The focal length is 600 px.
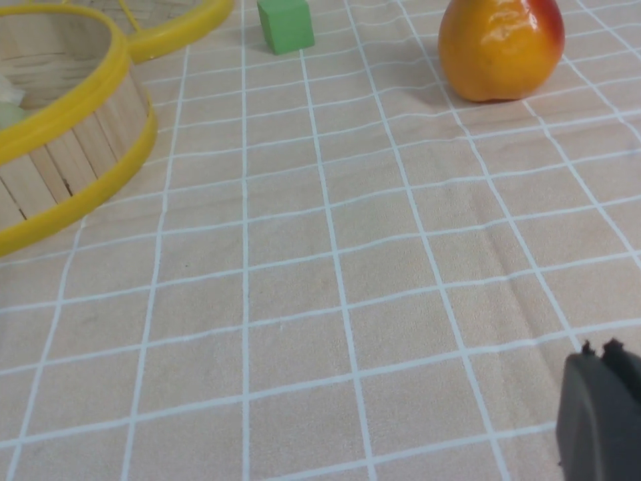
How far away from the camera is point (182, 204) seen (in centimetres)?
37.7

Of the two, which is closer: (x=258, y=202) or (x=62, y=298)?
(x=62, y=298)

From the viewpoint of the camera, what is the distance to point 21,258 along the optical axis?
0.360 meters

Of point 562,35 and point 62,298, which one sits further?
point 562,35

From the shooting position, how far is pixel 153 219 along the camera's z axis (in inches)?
14.58

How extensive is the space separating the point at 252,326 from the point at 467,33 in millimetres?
223

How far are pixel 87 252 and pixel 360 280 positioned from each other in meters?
0.161

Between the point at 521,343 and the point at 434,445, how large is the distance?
0.063m

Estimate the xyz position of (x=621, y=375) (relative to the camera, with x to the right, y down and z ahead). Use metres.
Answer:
(0.049, 0.022, 0.095)

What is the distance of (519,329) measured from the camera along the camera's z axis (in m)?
0.269

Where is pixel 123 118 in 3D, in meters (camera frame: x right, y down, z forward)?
(-0.124, -0.077, 0.395)

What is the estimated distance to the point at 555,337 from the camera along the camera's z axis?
0.864 feet

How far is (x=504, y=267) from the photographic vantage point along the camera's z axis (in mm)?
298

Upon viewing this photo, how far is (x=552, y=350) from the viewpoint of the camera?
25.9 cm

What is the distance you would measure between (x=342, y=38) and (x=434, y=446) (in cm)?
38.3

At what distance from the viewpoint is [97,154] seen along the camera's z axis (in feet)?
1.241

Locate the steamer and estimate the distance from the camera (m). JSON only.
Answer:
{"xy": [35, 160], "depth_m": 0.350}

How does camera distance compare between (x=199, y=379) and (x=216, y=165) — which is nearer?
(x=199, y=379)
